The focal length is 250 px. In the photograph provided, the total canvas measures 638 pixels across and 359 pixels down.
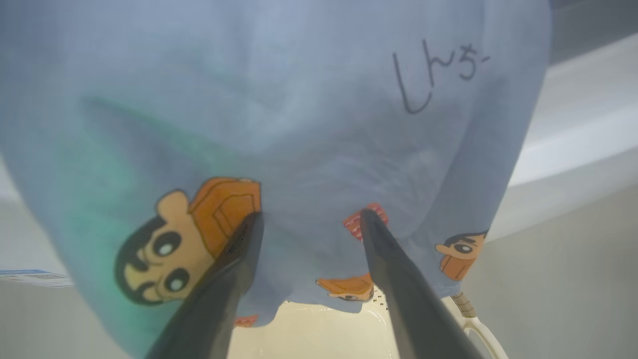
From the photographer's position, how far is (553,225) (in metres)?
0.420

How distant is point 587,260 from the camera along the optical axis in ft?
1.298

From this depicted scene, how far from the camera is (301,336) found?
0.938 feet

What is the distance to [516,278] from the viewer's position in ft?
1.179

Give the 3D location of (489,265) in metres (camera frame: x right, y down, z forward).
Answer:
(0.262, 0.141, 0.364)

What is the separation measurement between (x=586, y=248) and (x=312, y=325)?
1.649ft

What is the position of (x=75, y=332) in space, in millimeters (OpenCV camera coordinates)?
(-266, 173, 245)

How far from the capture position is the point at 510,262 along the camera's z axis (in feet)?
1.218

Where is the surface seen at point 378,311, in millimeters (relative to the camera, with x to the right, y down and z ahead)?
(75, 173, 301)

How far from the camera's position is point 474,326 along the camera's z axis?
194 mm

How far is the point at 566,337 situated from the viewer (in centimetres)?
32.4

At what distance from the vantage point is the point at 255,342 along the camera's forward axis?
0.276 meters

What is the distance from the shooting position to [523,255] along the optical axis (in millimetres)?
381
